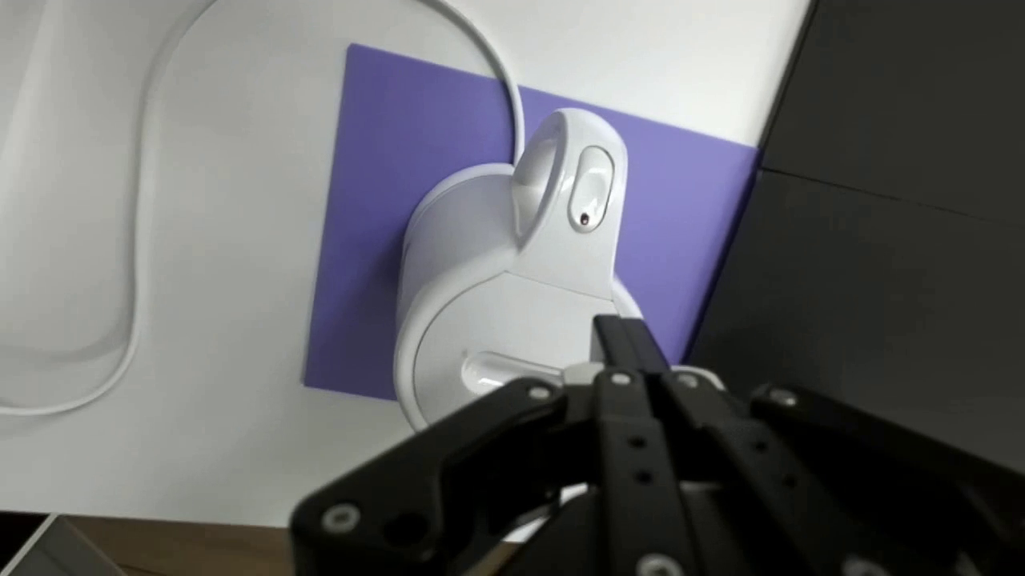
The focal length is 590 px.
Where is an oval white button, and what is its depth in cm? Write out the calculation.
Position in the image: (593, 186)
Endpoints: (582, 231), (601, 150)
Span in the image = sqrt((601 - 582)^2 + (231 - 150)^2) = 83 px
Real span: about 3.6 cm
Distance = focal length * real span / span in the image = 590 * 3.6 / 83 = 25.6 cm
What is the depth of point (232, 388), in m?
0.457
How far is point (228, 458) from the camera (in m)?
0.482
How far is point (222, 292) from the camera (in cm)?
42.6
